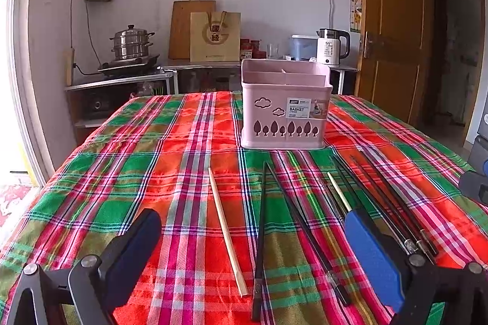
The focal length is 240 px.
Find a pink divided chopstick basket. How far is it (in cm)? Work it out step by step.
Position in the image: (287, 95)
Edges: (243, 104), (328, 104)
Apparent size = 328 - 243 = 85 px
Actual size ~ 13.7 cm
Distance from the camera = focal length * actual size / apparent size = 240 * 13.7 / 85 = 38.7 cm
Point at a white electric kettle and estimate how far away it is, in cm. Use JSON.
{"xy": [328, 44], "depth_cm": 127.7}
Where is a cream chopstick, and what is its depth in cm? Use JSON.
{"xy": [240, 281], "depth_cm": 17.4}
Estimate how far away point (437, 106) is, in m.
2.719
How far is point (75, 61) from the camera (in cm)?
115.1
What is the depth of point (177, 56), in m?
1.536
